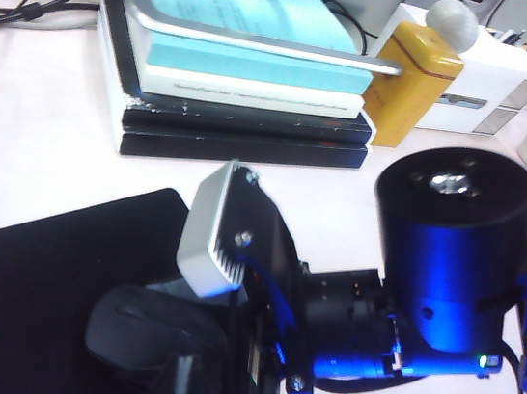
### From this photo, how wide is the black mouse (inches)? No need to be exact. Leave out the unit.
2

